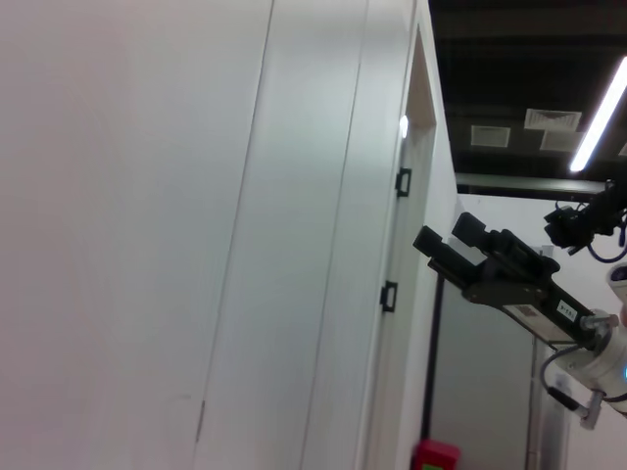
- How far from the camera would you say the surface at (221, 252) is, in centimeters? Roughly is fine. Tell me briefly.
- The camera sees the surface at (221, 252) at a depth of 63 centimeters.
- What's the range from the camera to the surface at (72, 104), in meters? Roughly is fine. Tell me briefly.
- The surface at (72, 104) has a depth from the camera of 0.41 meters.
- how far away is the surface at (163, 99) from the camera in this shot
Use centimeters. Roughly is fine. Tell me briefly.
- The camera sees the surface at (163, 99) at a depth of 51 centimeters.
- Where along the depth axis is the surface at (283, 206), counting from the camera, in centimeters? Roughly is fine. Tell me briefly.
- In camera coordinates, the surface at (283, 206) has a depth of 81 centimeters.
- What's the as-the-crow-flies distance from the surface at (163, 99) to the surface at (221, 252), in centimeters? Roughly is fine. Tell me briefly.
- The Euclidean distance from the surface at (163, 99) to the surface at (221, 252) measures 18 centimeters.
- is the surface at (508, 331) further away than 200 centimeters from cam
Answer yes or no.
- yes
